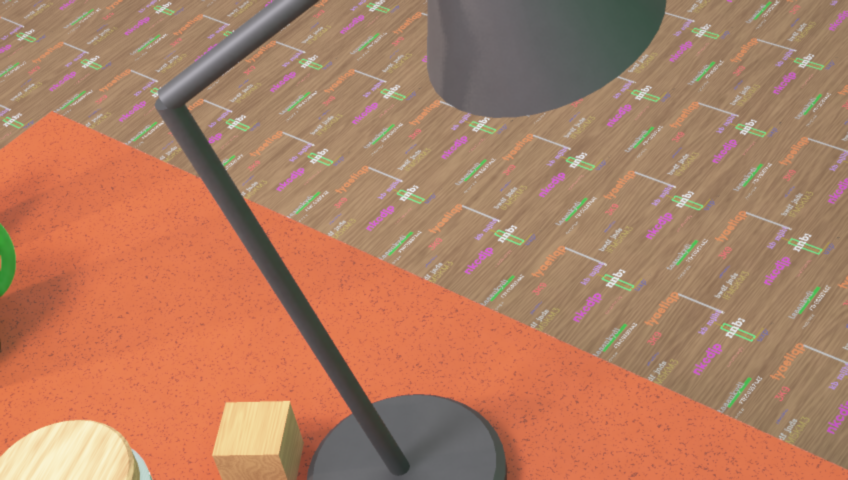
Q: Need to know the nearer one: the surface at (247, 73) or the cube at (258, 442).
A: The cube at (258, 442).
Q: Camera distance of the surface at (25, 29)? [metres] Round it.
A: 2.8 metres.
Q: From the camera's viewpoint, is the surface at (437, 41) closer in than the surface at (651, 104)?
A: Yes.
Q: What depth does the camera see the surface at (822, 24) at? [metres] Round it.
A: 2.4 metres.
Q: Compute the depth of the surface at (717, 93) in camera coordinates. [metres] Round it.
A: 2.3 metres.
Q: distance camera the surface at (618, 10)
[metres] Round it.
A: 0.6 metres.
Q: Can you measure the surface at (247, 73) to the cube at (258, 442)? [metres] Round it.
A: 1.8 metres.
